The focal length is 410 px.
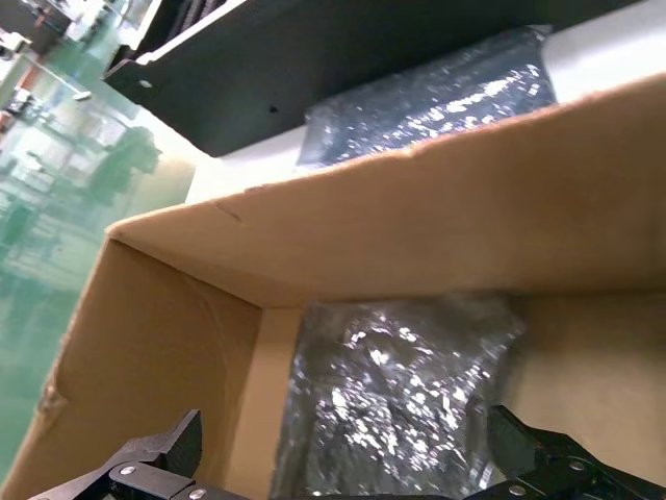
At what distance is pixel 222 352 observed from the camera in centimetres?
34.3

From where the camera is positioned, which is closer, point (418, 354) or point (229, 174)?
point (418, 354)

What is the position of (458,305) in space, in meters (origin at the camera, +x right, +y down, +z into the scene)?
(0.084, 0.038, 0.268)

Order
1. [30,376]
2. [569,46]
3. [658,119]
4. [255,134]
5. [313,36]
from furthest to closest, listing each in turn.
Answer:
[30,376], [255,134], [313,36], [569,46], [658,119]

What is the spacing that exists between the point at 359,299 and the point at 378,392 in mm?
73

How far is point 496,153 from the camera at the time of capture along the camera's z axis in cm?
14.3

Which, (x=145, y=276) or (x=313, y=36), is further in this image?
(x=313, y=36)

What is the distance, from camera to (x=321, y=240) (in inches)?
9.08

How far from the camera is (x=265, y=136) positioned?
1.708ft

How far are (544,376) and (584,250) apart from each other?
84mm

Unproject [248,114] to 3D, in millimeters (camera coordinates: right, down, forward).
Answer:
(-98, -160, 486)

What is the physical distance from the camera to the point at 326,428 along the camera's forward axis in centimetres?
28.1

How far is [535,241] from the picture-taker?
0.194 meters

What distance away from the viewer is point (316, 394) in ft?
0.987

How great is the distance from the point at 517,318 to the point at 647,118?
0.150 meters

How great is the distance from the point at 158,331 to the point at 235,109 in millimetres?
292

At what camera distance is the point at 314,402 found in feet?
0.978

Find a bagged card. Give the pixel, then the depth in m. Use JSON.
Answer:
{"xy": [401, 401], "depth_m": 0.259}
